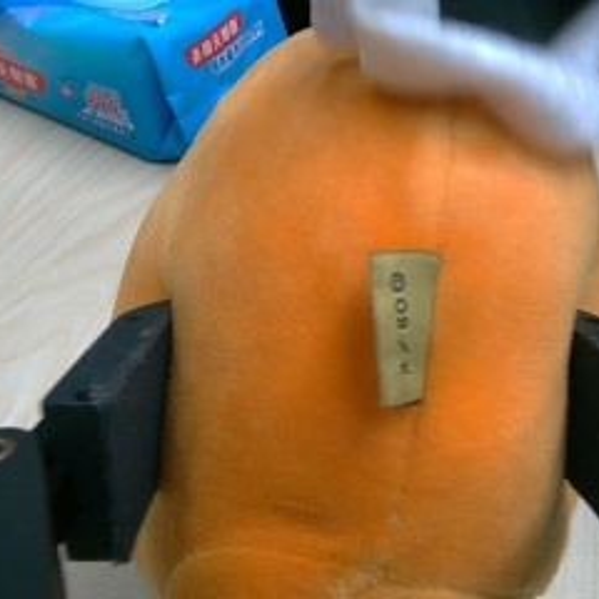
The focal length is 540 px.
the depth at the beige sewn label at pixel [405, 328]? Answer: I'd say 0.071 m.
